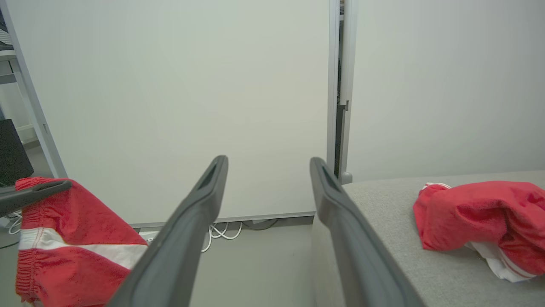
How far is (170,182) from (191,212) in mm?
779

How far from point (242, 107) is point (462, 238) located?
59.5 centimetres

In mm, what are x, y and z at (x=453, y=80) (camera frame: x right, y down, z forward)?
(584, -231, 640)

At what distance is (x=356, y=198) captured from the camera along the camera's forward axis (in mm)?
429

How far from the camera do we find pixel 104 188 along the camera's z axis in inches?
30.32

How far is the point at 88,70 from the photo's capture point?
0.621m

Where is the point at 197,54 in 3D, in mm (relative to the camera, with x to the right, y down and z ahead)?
(-218, -290, 613)

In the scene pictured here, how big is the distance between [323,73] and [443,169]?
587 millimetres

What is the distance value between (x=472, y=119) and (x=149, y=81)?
1.080 metres

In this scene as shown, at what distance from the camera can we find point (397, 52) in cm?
61.3

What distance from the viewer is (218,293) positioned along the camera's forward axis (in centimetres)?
61.9

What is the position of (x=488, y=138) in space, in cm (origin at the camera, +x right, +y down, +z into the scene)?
(78.6, -4.9, 71.2)

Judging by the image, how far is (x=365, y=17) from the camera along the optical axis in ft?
1.906

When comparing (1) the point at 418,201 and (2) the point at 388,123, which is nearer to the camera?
(1) the point at 418,201

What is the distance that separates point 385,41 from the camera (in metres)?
0.603

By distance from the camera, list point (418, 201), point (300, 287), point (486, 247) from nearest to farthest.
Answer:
point (486, 247) < point (418, 201) < point (300, 287)

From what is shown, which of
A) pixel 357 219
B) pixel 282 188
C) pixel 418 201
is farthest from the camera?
pixel 282 188

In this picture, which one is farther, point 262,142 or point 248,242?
point 248,242

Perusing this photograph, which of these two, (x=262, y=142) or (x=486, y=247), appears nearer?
(x=486, y=247)

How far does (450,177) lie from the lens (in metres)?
0.484

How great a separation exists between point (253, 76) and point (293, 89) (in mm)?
131

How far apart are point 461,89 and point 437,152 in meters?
0.224

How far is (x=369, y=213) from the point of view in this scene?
1.222 feet
